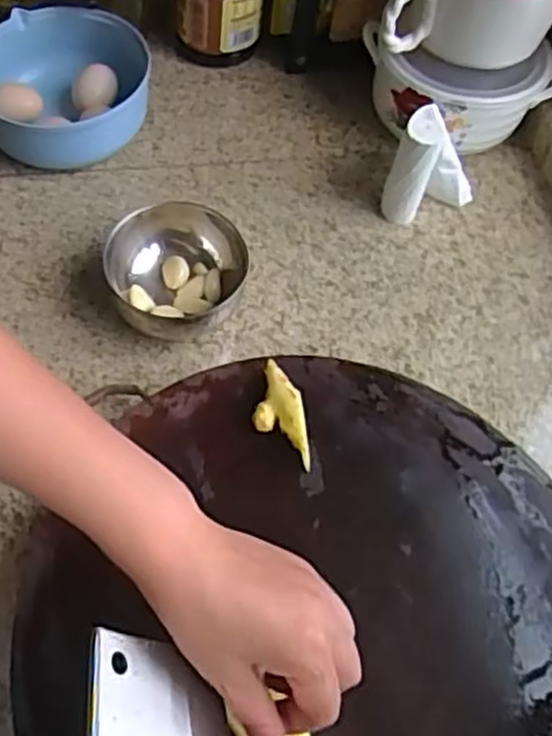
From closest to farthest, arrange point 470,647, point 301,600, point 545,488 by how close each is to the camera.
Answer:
point 301,600, point 470,647, point 545,488

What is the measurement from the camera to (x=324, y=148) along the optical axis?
0.716m

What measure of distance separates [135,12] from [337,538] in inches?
21.65

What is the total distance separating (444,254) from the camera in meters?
0.672

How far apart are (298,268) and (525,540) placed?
273 mm

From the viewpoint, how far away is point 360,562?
49.1 centimetres

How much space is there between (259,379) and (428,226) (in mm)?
253

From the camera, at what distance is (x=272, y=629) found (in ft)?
1.224

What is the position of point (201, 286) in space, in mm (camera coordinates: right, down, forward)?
(-64, -70, 599)

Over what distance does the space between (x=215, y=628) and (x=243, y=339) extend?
275 millimetres

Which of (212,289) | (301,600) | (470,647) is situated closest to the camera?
(301,600)

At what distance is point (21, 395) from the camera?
34.8 cm

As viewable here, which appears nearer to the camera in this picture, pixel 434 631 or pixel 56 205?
pixel 434 631

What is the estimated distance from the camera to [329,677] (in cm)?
37.9

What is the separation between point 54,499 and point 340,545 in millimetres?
201

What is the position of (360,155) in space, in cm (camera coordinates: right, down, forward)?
(8.0, -21.3, 71.9)

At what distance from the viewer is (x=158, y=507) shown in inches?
14.73

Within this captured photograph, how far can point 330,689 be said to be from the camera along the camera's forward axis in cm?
37.9

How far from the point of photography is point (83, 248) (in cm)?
62.7

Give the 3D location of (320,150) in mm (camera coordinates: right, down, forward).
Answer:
(41, -217, 713)

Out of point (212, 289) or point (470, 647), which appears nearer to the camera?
point (470, 647)

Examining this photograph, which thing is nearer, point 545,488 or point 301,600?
point 301,600

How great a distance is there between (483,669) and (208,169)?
1.510 feet
